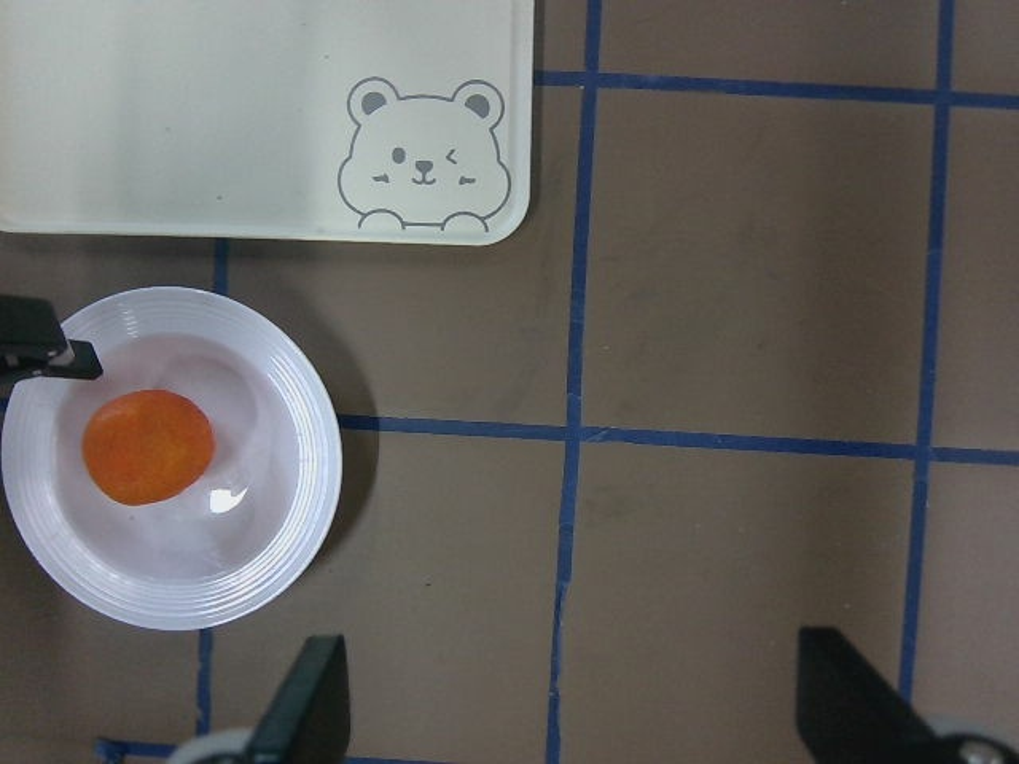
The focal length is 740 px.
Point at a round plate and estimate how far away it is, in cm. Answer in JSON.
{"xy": [188, 561], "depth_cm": 49.9}
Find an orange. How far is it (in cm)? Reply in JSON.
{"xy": [150, 441], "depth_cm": 44.2}
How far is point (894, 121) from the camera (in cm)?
49.7
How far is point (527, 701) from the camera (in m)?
0.513
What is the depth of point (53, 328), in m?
0.341
